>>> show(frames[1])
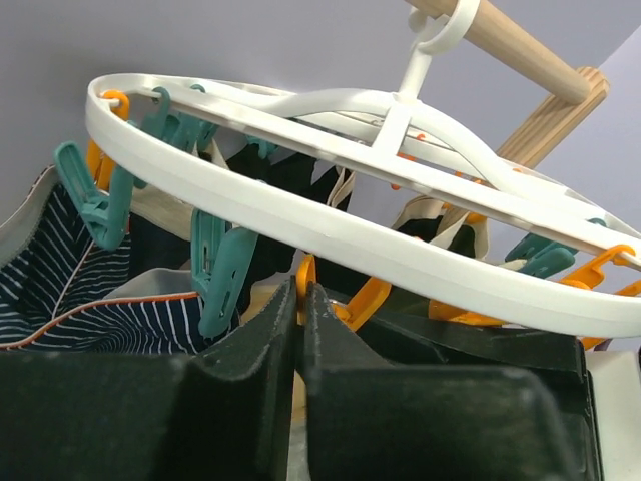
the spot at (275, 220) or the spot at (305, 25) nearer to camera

spot at (275, 220)

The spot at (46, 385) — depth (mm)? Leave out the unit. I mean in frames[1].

33

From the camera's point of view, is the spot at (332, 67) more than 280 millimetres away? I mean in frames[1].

yes

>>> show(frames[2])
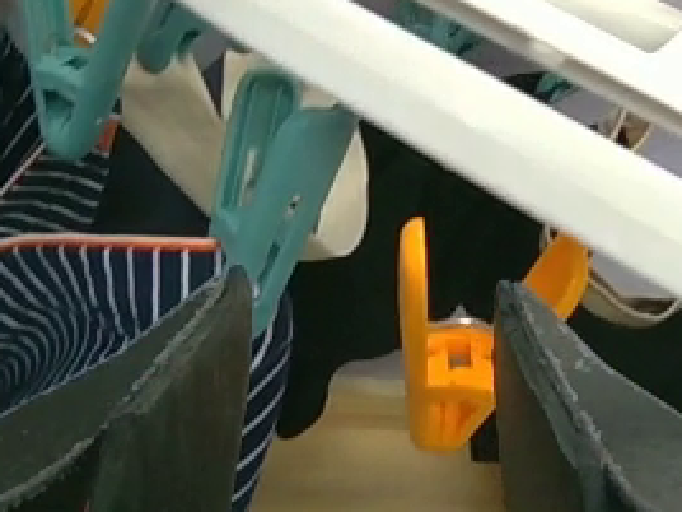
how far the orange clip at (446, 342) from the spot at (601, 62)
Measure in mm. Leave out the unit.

122

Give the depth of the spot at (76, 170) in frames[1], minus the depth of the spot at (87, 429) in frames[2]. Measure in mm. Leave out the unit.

129

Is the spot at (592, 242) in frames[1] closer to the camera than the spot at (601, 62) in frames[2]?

yes

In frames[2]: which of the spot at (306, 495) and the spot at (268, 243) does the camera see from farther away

spot at (306, 495)

